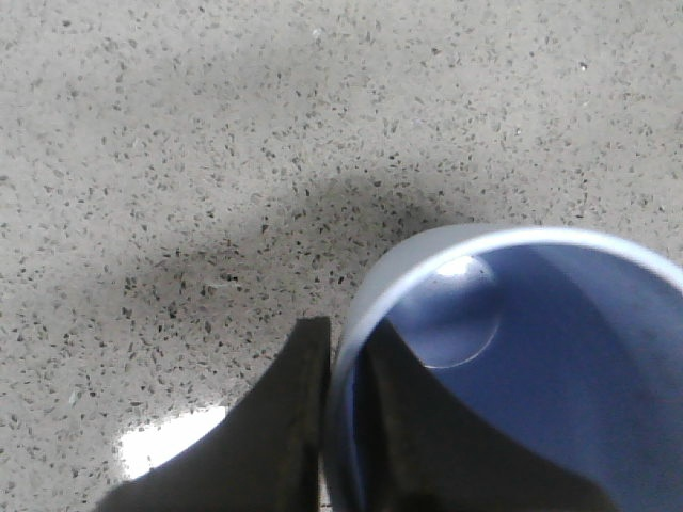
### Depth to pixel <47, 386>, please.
Somewhere near 18.5 cm.

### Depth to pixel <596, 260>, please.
Somewhere near 12.2 cm.

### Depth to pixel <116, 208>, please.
Somewhere near 19.2 cm.

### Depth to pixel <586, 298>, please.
Somewhere near 14.0 cm.

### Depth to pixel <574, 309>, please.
Somewhere near 14.8 cm.

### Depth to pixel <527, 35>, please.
Somewhere near 21.9 cm.

